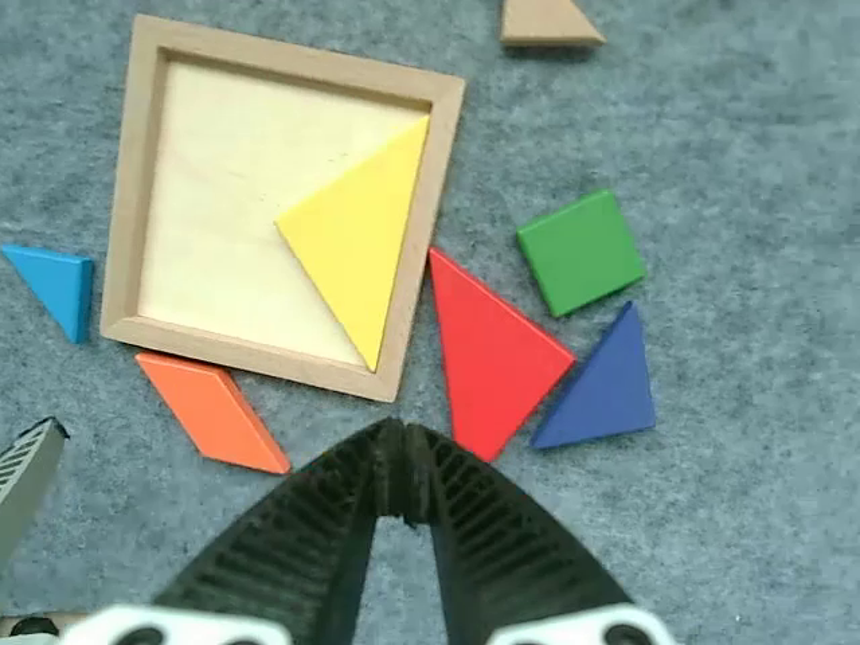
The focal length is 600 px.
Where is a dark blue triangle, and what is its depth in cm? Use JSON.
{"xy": [605, 402], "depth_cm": 22.2}
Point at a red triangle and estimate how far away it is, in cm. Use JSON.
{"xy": [503, 362], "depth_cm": 22.4}
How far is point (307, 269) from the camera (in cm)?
22.6
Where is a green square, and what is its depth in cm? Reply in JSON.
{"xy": [578, 247], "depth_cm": 21.4}
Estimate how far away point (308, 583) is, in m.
0.082
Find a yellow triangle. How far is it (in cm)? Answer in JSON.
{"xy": [344, 231], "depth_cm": 22.2}
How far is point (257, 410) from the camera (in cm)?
24.7
